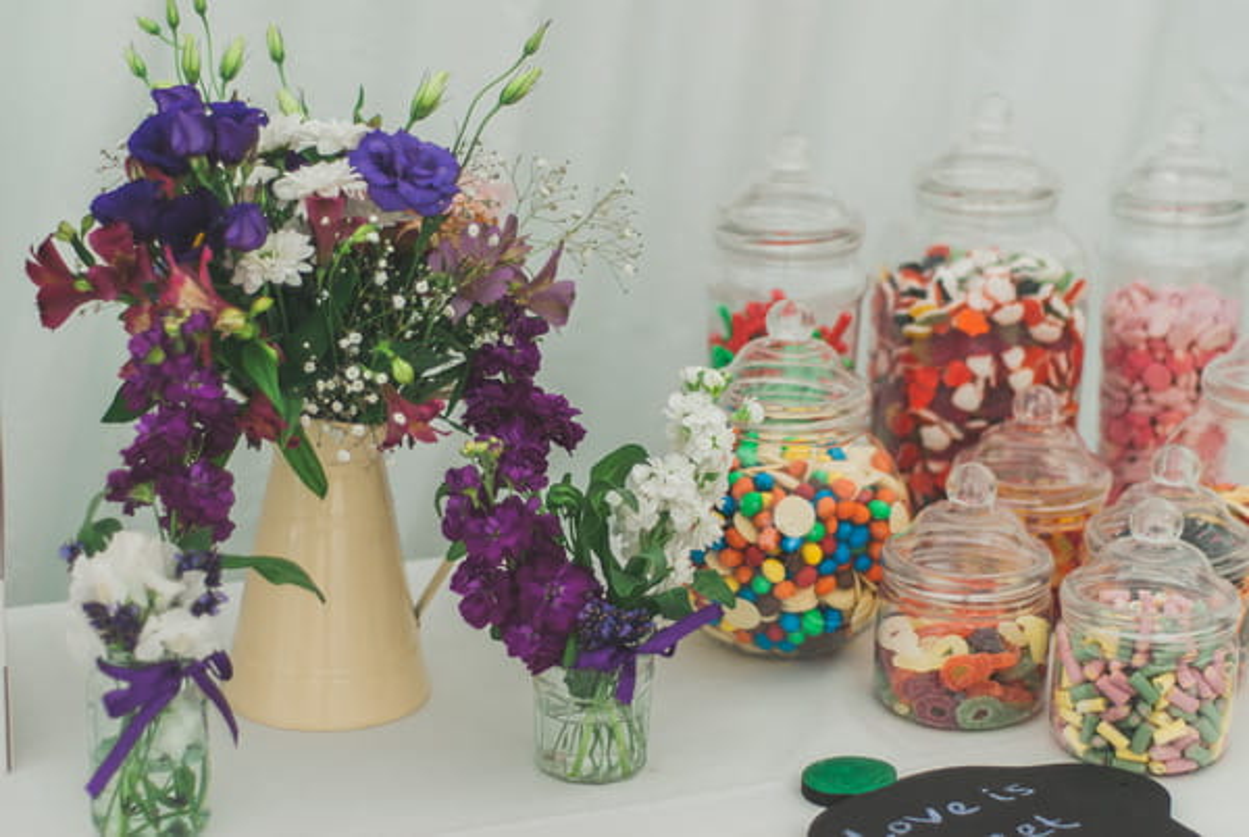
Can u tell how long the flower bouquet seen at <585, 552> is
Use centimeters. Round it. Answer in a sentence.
Tip to tip, the flower bouquet seen at <585, 552> measures about 25 centimeters.
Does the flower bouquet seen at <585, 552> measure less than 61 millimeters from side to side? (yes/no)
no
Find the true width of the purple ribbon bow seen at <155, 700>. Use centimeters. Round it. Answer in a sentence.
Edge to edge, the purple ribbon bow seen at <155, 700> spans 8 centimeters.
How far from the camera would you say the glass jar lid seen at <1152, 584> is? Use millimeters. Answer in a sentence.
From where the picture was taken, the glass jar lid seen at <1152, 584> is about 1488 millimeters away.
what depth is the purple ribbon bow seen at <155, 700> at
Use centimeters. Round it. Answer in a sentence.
From the viewpoint of this photo, the purple ribbon bow seen at <155, 700> is 131 centimeters away.
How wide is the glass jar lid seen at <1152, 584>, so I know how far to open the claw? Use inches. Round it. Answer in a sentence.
For the glass jar lid seen at <1152, 584>, the width is 4 inches.
